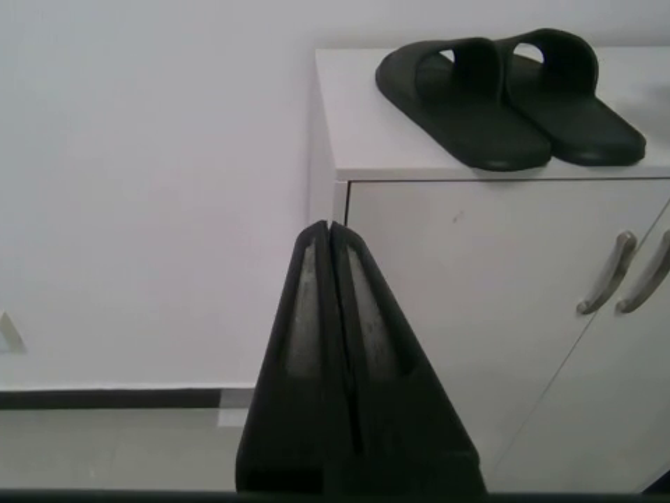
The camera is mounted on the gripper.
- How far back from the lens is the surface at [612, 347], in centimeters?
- About 46.8 centimetres.
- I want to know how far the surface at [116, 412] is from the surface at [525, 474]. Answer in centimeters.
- About 74.0 centimetres.
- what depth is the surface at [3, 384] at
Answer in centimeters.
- About 79.8 centimetres.
